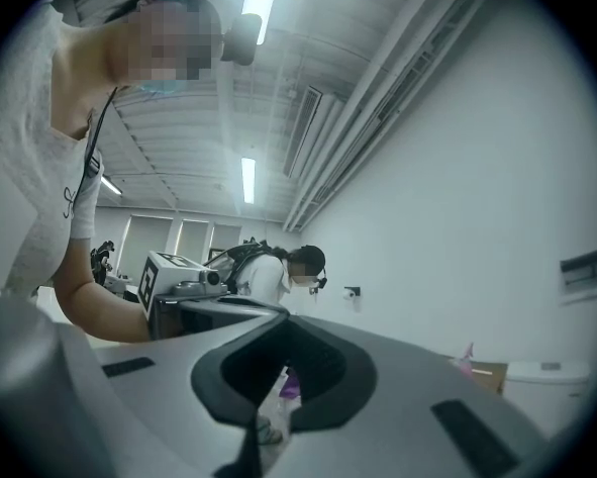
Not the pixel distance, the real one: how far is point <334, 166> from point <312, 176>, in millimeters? Somewhere around 355 mm.
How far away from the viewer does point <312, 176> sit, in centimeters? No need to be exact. 209 cm.
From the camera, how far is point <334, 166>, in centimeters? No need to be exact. The camera is 187 cm from point <334, 166>.
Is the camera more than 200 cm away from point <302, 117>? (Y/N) N
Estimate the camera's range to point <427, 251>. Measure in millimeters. It's about 899 mm away.
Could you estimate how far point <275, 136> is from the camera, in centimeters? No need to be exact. 181 cm from the camera.
